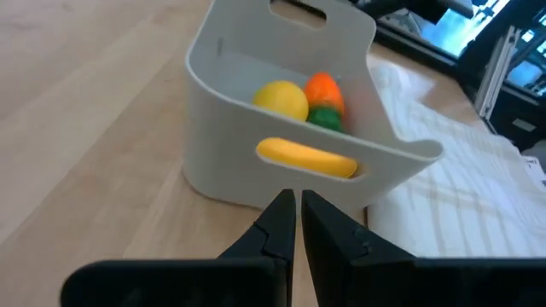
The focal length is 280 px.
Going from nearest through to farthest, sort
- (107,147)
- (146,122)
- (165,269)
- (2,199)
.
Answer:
(165,269)
(2,199)
(107,147)
(146,122)

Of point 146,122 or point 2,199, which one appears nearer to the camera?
point 2,199

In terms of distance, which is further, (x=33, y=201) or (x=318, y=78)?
(x=318, y=78)

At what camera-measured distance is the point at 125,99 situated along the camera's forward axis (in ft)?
0.651

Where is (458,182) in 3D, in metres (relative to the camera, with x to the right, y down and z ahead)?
(0.158, 0.023, 0.237)

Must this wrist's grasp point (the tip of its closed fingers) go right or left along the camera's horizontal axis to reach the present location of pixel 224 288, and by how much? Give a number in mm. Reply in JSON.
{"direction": "left", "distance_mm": 17}

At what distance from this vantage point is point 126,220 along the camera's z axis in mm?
145

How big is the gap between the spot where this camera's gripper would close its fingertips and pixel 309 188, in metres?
0.044

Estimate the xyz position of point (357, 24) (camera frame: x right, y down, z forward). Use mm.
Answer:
(69, -112, 233)

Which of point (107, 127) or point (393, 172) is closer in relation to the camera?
point (393, 172)

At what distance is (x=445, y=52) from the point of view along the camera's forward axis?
52.0 cm

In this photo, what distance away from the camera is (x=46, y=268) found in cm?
12.1

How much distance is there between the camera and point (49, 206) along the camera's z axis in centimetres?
13.7

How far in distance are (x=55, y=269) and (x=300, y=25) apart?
0.238 m

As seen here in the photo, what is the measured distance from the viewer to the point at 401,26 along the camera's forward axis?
54.0 centimetres

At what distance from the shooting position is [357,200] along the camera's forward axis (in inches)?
6.43

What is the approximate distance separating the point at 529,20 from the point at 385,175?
19.50 inches

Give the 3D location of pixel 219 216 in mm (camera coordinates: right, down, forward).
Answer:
(-33, 36, 165)

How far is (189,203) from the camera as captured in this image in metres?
0.164

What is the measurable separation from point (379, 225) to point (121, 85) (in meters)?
0.211

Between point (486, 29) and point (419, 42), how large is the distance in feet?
0.335

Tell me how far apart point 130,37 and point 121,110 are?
0.098 metres

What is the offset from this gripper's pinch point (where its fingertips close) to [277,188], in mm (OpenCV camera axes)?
(-9, -1, 46)

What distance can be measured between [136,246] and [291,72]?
0.203 metres

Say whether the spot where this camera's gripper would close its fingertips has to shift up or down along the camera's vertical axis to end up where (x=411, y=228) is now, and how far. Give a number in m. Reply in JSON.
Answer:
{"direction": "down", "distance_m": 0.028}

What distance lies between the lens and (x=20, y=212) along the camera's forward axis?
0.131 meters

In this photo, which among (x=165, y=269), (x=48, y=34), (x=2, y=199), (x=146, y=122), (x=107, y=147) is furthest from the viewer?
(x=48, y=34)
